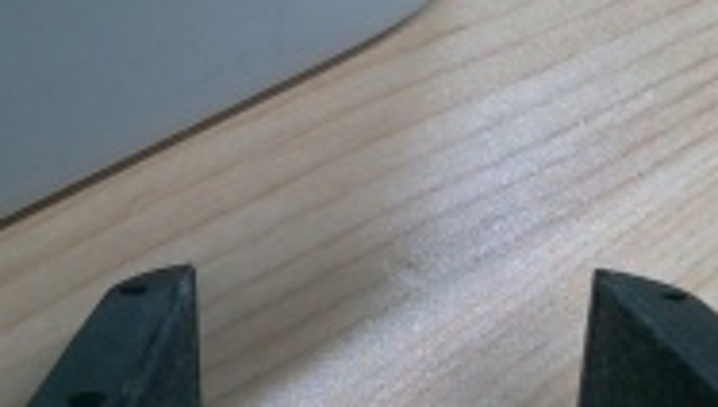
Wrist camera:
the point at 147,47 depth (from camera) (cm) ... 10.7
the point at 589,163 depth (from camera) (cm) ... 13.7
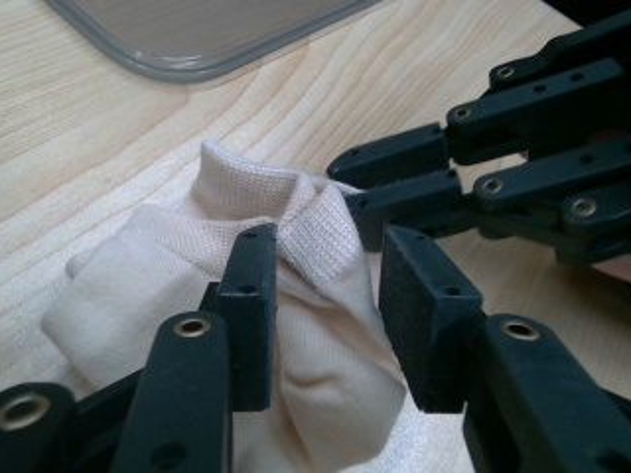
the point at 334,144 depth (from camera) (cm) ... 19.6
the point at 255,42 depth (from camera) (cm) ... 21.3
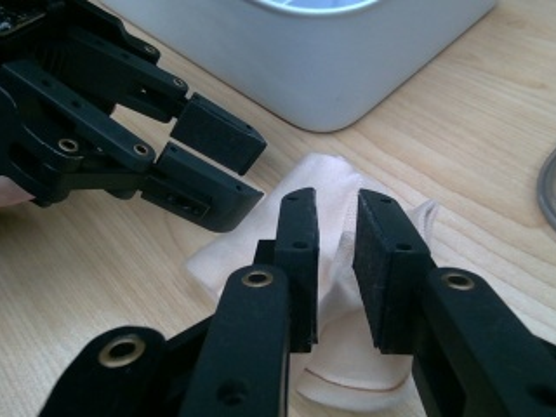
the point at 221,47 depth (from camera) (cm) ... 22.4
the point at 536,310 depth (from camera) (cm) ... 15.3
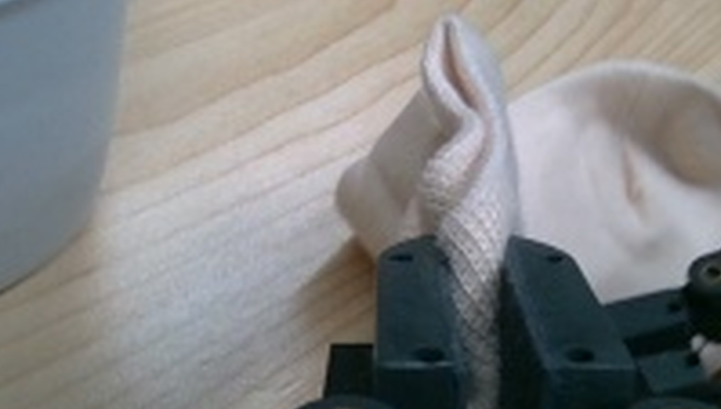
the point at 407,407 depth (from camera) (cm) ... 7.7
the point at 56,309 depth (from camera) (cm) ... 15.5
